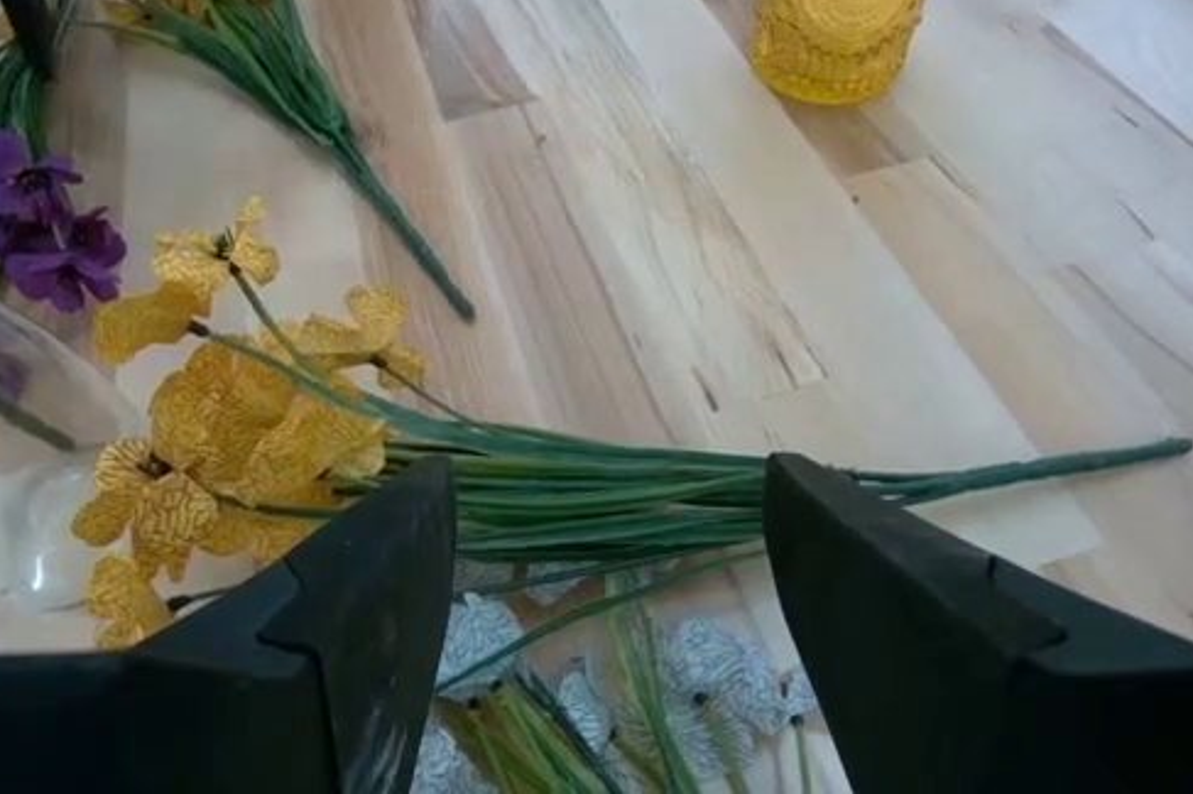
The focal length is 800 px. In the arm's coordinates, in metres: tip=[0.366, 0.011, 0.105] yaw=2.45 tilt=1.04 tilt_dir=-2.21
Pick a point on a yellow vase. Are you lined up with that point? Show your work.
Yellow vase: pixel (858, 1)
Going straight down, the gripper lands at: (613, 703)
Offset right in the image ≈ 0.106 m
Offset up in the image ≈ 0.234 m
Image right, in the arm's axes = (cos(yaw), sin(yaw)) = (cos(2.45), sin(2.45)) = (-0.770, 0.638)
Image up, in the arm's axes = (-sin(yaw), cos(yaw)) = (-0.638, -0.770)
Move = offset right × image right + offset up × image up = 0.106 × (-0.770, 0.638) + 0.234 × (-0.638, -0.770) = (-0.231, -0.113) m
New position = tip + move = (0.366, 0.011) + (-0.231, -0.113) = (0.135, -0.102) m
Distance to move = √((-0.231)² + (-0.113)²) = 0.257 m
Lined up (within 0.02 m)? 0.257 ≥ 0.02, so no
